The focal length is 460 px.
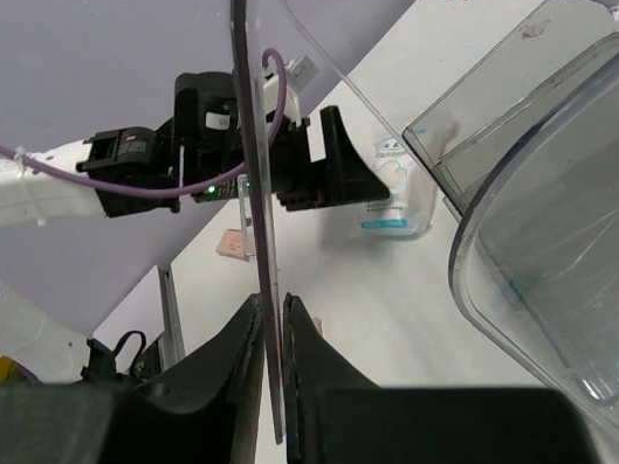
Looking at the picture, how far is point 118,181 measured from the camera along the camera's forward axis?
0.405 metres

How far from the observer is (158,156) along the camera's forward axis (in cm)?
40.8

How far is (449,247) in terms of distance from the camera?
482 millimetres

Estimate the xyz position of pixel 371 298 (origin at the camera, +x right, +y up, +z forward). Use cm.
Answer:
(7.0, -7.5, 51.7)

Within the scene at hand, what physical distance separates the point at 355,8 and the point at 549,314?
614mm

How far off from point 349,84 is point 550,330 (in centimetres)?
52.3

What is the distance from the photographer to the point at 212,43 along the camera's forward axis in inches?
29.14

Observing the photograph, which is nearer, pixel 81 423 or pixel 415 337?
pixel 81 423

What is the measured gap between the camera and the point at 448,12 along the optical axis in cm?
69.2

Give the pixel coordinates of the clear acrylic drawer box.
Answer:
[577, 200]

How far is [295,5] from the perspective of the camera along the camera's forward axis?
29.62 inches

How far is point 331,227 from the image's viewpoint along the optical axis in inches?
24.56

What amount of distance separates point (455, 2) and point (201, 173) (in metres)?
0.501

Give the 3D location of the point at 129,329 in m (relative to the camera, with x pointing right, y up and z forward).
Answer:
(-0.346, -0.186, 0.859)

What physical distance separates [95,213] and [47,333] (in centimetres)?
22.9

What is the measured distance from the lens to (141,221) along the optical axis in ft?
2.844

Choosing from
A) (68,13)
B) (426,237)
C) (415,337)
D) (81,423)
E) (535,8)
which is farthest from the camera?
(68,13)
